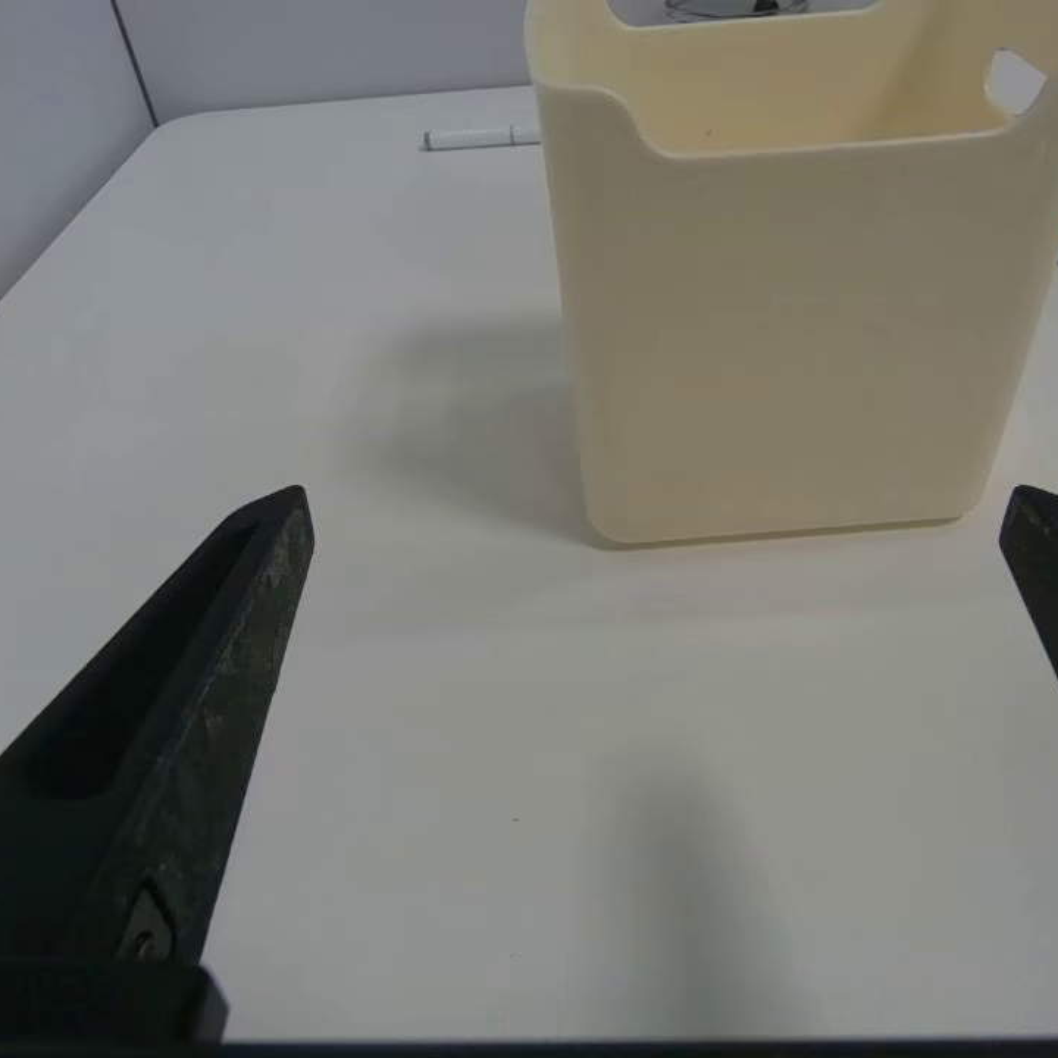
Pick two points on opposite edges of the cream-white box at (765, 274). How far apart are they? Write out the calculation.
Actual size ≈ 11.5 cm
Edge pixels: (559, 274), (1054, 274)
Apparent size = 1054 − 559 = 495 px
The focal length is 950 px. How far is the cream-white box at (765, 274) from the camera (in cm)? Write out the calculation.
Depth = focal length × actual size / apparent size = 950 × 11.5 / 495 = 22.1 cm
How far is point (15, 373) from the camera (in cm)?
37.1
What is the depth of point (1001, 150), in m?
0.198
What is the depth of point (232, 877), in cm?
20.4
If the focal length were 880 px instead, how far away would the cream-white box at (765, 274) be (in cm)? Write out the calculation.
Depth = focal length × actual size / apparent size = 880 × 11.5 / 495 = 20.4 cm
